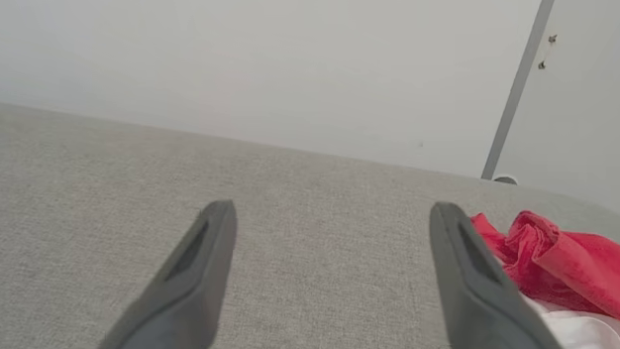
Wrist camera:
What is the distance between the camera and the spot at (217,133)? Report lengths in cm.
approximately 70.2 centimeters
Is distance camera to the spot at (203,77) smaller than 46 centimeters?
no
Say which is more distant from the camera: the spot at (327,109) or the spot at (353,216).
the spot at (327,109)
